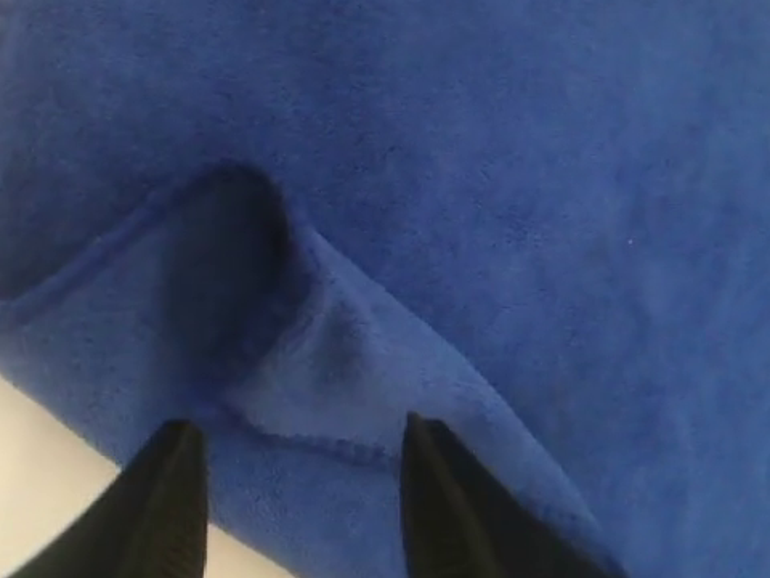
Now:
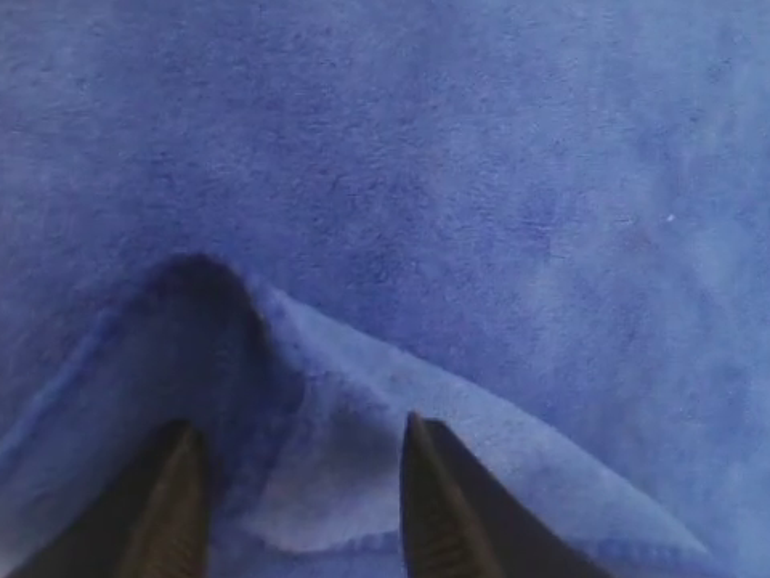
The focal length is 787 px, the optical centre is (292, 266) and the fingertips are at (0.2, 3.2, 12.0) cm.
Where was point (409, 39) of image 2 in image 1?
[448, 32]
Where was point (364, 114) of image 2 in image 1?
[398, 86]
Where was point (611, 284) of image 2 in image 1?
[568, 285]
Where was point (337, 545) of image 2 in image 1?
[299, 436]
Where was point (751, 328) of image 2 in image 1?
[678, 353]
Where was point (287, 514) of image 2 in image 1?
[268, 394]
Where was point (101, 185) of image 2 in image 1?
[172, 88]
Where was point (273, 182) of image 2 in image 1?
[311, 123]
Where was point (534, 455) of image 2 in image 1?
[475, 404]
